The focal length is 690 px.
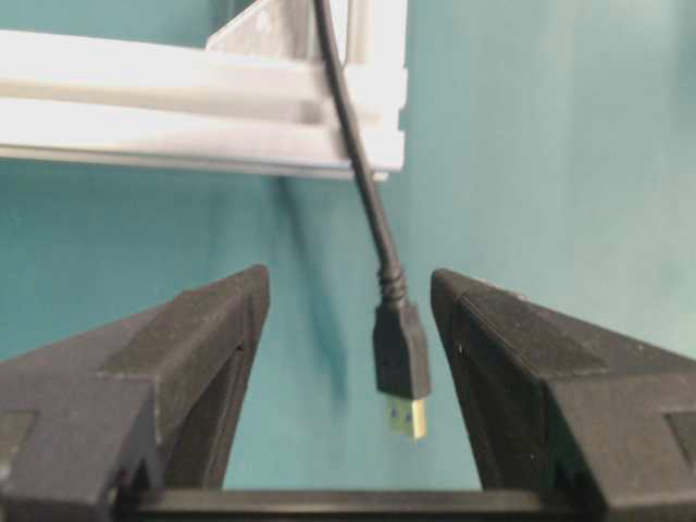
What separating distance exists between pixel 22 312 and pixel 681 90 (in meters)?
0.246

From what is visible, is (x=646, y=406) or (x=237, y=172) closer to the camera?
(x=646, y=406)

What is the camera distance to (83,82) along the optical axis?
0.196 metres

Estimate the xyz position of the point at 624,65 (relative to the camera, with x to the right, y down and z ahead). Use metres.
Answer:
(0.107, -0.071, 0.255)

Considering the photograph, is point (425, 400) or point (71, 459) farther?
point (425, 400)

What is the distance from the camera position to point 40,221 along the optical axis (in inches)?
8.62

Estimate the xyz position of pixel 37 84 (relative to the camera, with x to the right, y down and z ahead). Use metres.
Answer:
(-0.084, -0.049, 0.194)

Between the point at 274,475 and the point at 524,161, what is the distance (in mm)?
139

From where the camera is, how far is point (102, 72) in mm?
196

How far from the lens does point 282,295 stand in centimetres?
23.2

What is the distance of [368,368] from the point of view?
23.6cm

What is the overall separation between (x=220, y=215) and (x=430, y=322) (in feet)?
0.262

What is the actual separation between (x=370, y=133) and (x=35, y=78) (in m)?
0.097

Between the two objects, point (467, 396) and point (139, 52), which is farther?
point (139, 52)

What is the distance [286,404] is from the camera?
231 mm

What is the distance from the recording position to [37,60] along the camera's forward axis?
192 mm

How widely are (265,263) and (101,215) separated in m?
0.055

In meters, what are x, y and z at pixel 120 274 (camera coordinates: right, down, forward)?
(-0.070, 0.006, 0.223)

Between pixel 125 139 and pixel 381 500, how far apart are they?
0.509ft

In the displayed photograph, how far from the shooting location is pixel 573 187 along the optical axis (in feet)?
0.821

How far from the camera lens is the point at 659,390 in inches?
3.07

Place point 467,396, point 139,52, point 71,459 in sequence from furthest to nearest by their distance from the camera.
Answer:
1. point 139,52
2. point 467,396
3. point 71,459

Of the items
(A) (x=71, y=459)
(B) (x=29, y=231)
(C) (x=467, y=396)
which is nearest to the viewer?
(A) (x=71, y=459)
